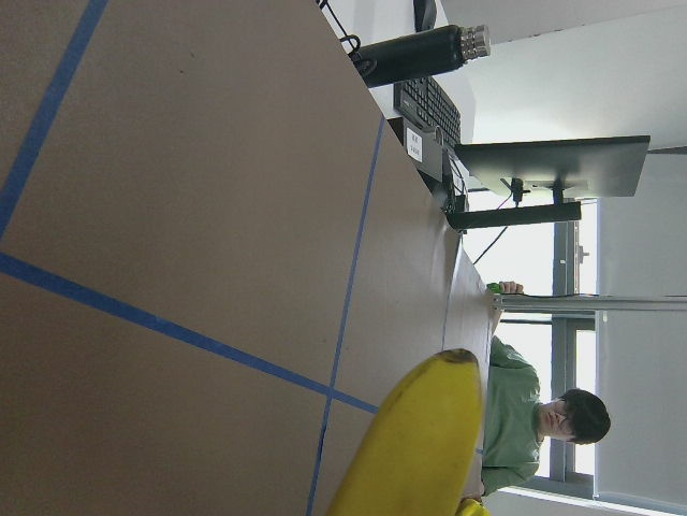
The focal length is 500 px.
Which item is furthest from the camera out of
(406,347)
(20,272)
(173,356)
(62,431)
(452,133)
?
(452,133)

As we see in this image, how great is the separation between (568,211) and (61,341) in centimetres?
102.0

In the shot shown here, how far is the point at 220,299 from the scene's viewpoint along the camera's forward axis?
1.373 feet

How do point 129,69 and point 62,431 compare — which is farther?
point 129,69

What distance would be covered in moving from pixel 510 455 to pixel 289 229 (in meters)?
1.753

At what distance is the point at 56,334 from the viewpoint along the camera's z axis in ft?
0.967

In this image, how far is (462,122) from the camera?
1486 mm

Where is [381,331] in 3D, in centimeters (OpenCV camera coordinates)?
(5.4, 10.1, 70.2)

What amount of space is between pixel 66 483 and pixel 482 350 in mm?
1051

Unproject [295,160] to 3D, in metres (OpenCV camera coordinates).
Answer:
(-0.050, -0.104, 0.520)

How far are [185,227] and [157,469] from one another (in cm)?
17.8

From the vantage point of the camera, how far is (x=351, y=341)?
623 millimetres

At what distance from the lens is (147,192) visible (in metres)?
0.354

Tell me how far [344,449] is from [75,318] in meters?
0.391

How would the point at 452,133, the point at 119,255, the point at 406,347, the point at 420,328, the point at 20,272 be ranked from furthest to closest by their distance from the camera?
1. the point at 452,133
2. the point at 420,328
3. the point at 406,347
4. the point at 119,255
5. the point at 20,272

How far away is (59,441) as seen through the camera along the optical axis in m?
0.295

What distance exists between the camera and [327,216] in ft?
1.892

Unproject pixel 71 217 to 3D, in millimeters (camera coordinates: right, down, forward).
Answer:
(-166, -26, 304)

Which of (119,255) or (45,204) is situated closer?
(45,204)

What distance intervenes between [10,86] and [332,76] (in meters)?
0.377

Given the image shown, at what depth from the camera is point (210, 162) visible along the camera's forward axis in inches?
16.16

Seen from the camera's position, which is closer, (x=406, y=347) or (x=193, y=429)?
(x=193, y=429)

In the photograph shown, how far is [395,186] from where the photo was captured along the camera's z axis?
2.477 ft
